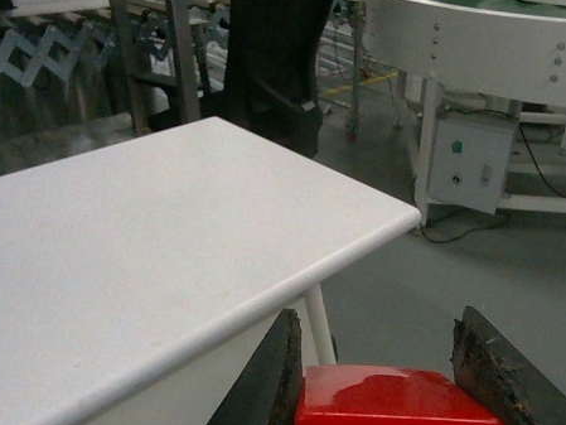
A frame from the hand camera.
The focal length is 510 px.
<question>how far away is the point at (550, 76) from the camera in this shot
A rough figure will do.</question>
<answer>142 centimetres</answer>
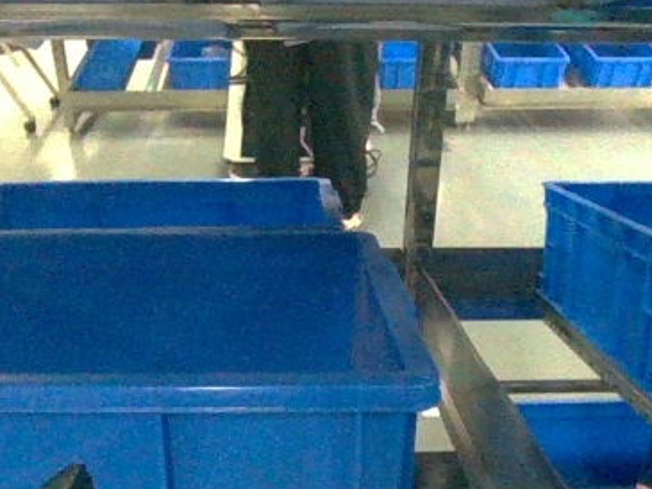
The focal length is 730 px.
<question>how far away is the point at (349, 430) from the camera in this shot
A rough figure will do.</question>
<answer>35 centimetres</answer>
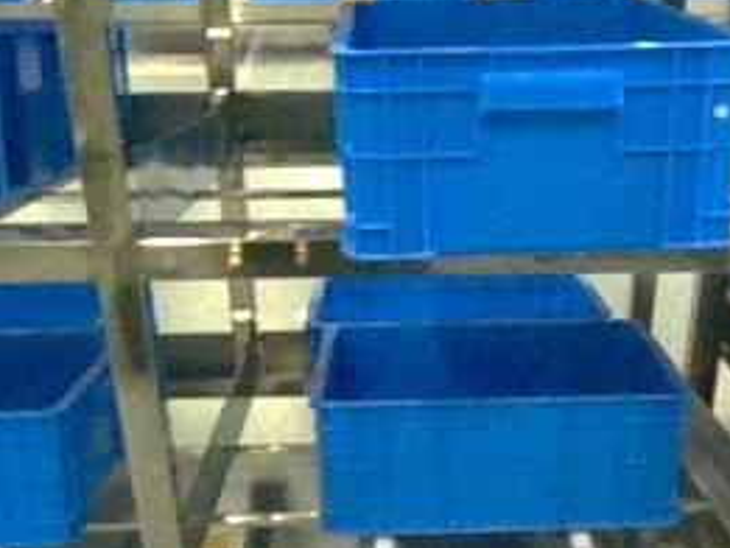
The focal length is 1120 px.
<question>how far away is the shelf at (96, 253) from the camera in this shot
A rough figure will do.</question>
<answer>100 centimetres</answer>
